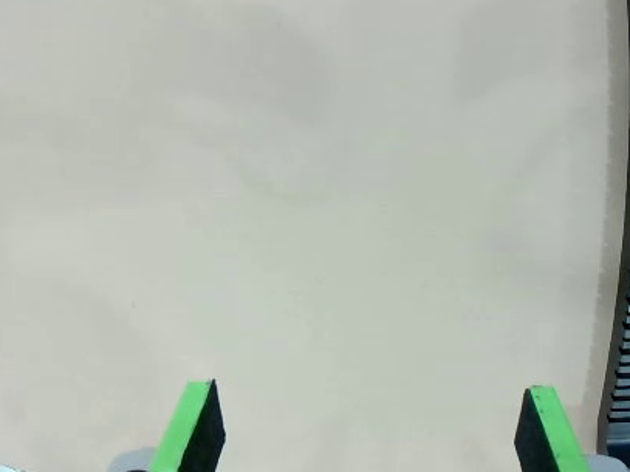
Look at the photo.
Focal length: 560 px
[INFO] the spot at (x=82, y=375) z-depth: 16 inches
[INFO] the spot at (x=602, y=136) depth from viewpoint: 11 inches
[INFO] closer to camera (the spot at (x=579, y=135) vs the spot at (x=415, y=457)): The spot at (x=579, y=135)
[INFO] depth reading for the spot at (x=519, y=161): 11 inches
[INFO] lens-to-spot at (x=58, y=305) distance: 15 inches
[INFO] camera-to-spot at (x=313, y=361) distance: 14 inches
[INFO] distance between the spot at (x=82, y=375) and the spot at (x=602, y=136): 15 inches
